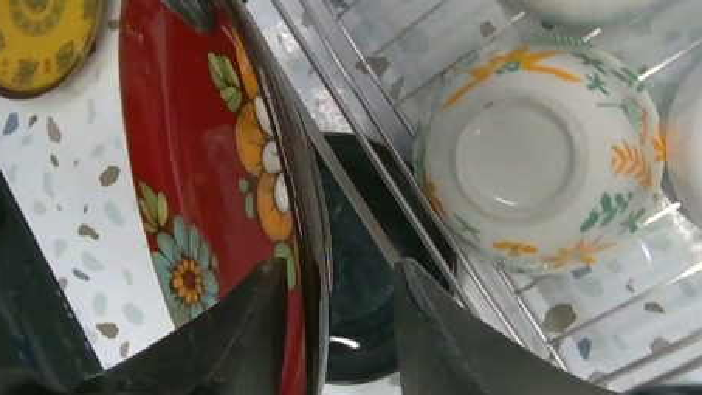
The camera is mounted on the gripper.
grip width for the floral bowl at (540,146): 4.4 inches
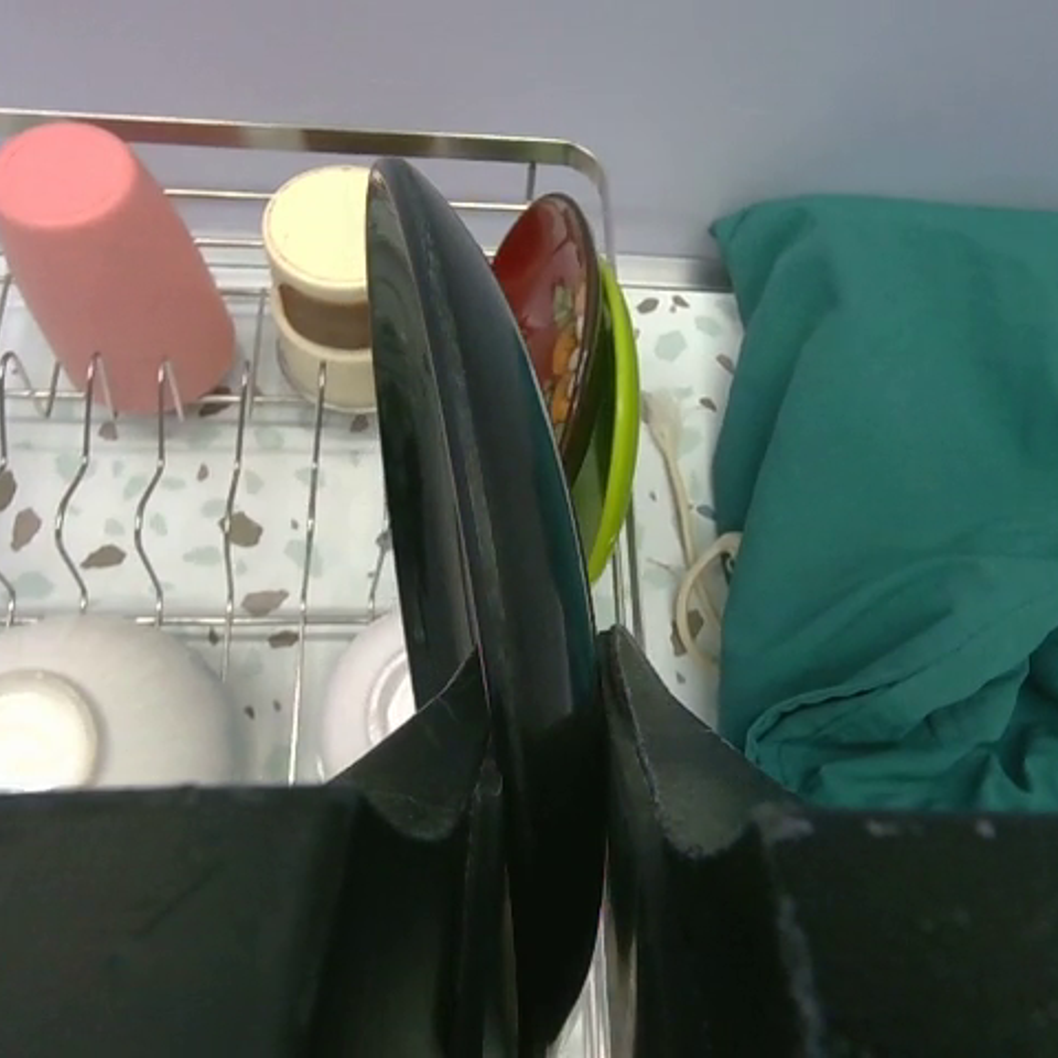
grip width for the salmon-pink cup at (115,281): 2.7 inches
